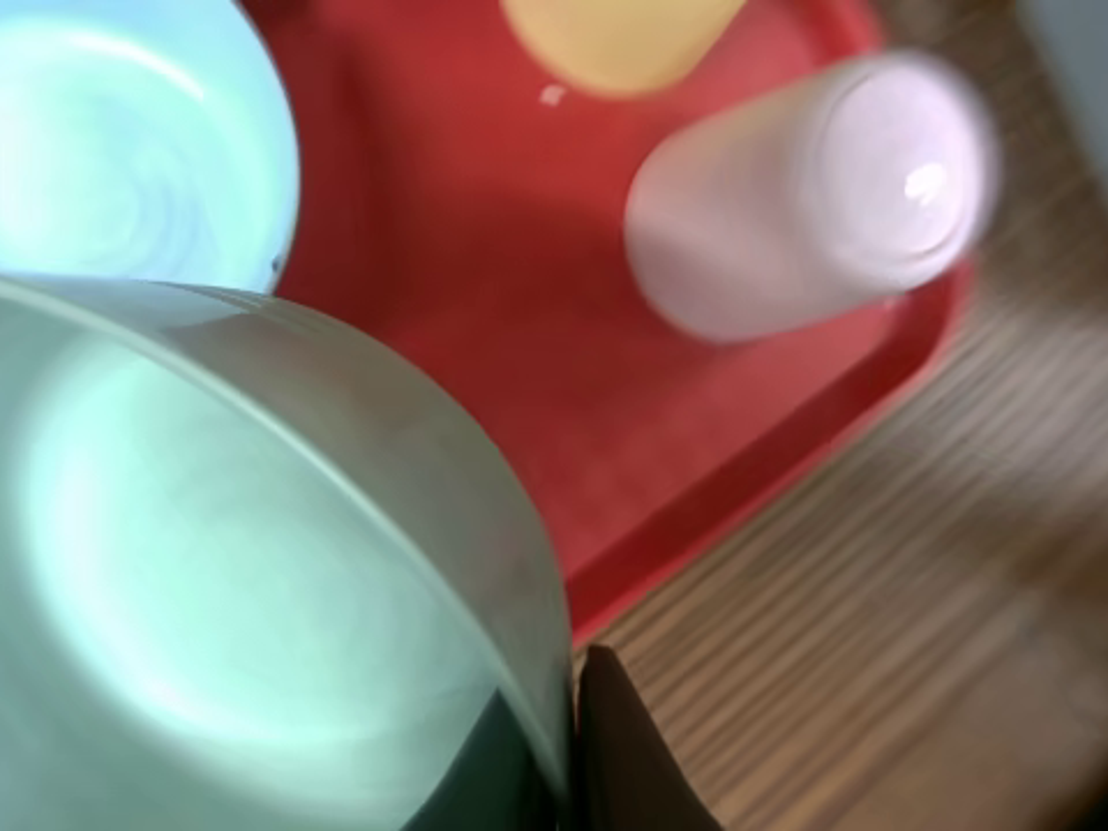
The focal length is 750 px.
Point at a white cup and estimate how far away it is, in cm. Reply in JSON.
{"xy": [811, 199], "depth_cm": 17.1}
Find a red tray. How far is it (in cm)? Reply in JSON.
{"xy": [467, 162], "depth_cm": 23.2}
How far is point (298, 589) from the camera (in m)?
0.121
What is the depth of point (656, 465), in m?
0.255
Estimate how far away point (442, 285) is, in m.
0.232
